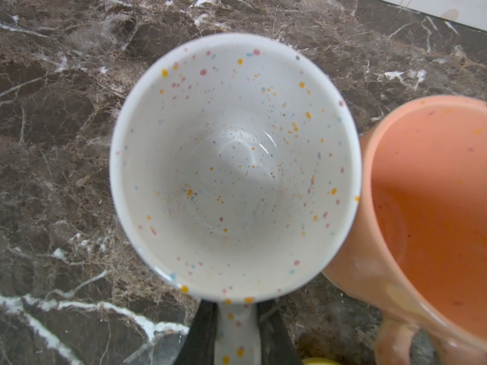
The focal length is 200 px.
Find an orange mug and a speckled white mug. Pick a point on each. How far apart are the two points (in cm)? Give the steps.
Orange mug: pixel (432, 257), depth ≈ 13.0 cm
Speckled white mug: pixel (235, 150), depth ≈ 13.0 cm
Difference in the image plane ≈ 14.1 cm
Depth difference = 13.0 − 13.0 = 0.0 cm
Straight-line distance = √(difference in the image plane² + depth difference²) = √(14.1² + 0.0²) = 14.1 cm
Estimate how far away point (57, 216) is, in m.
0.165
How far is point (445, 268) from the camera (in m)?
0.119
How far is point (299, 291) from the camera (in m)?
0.152
